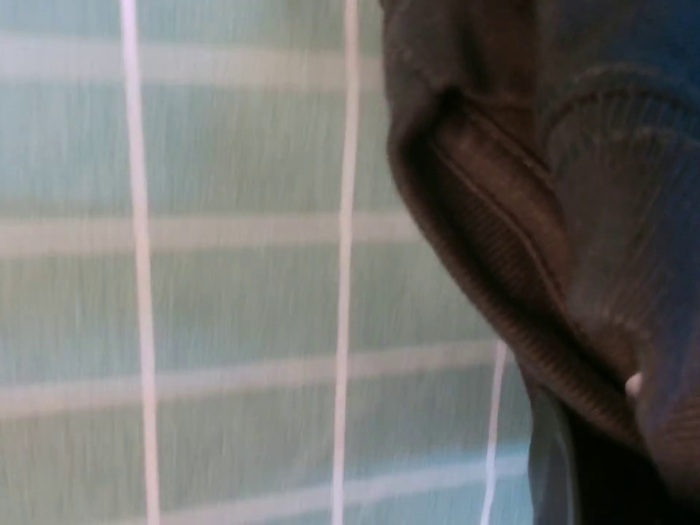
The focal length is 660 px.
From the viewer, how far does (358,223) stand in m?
0.16

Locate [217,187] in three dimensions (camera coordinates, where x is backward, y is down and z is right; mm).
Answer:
(-147, -17, -30)

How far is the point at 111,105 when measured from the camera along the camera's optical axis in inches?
5.35

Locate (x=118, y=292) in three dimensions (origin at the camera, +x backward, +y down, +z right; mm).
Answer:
(-145, 7, -51)

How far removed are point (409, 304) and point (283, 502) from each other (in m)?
0.06

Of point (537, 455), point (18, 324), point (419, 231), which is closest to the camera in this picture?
point (537, 455)

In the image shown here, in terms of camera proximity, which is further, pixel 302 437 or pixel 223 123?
pixel 302 437

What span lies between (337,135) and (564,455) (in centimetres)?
8.7

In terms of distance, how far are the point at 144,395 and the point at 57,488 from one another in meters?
0.03

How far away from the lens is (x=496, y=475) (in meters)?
0.20

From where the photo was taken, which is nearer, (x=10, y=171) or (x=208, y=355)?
(x=10, y=171)

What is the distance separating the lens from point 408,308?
172 millimetres

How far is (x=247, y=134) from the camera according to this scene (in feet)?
0.48

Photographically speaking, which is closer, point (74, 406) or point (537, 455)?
point (537, 455)

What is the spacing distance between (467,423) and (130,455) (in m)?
0.09

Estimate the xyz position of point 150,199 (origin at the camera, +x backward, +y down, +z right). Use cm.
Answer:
(-14.3, -1.4, -4.3)

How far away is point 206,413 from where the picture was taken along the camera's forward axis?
15.9 centimetres

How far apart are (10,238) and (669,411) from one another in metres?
0.12

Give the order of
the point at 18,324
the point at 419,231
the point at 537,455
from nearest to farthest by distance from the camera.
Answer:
1. the point at 537,455
2. the point at 18,324
3. the point at 419,231

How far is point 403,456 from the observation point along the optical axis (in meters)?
0.18

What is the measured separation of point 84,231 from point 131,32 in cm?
4.2

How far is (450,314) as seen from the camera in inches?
6.95

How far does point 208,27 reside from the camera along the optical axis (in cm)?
13.9
